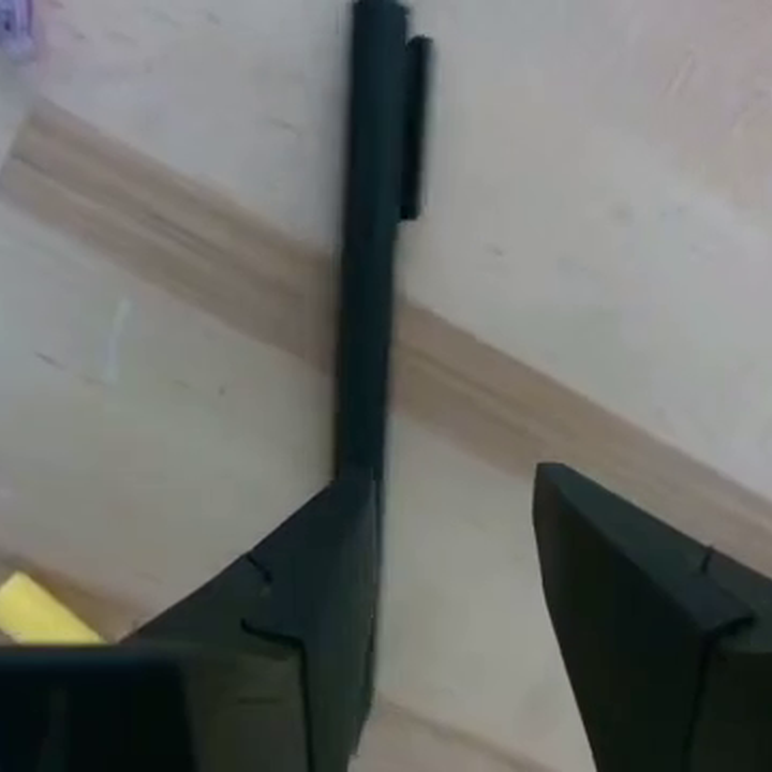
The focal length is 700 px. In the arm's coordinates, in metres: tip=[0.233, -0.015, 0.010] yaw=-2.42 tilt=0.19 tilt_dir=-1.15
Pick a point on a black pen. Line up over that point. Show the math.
Black pen: at (359, 438)
Where the gripper would land: (451, 459)
Offset right in the image ≈ -0.017 m
Offset up in the image ≈ 0.006 m
Image right, in the arm's axes = (cos(yaw), sin(yaw)) = (cos(-2.42), sin(-2.42)) = (-0.751, -0.661)
Image up, in the arm's axes = (-sin(yaw), cos(yaw)) = (0.661, -0.751)
Move = offset right × image right + offset up × image up = -0.017 × (-0.751, -0.661) + 0.006 × (0.661, -0.751) = (0.017, 0.007) m
Target = tip + move = (0.233, -0.015) + (0.017, 0.007) = (0.250, -0.008) m
Distance to move = √(0.017² + 0.007²) = 0.018 m
Lined up before moving (within 0.02 m)? 0.018 < 0.02, so yes
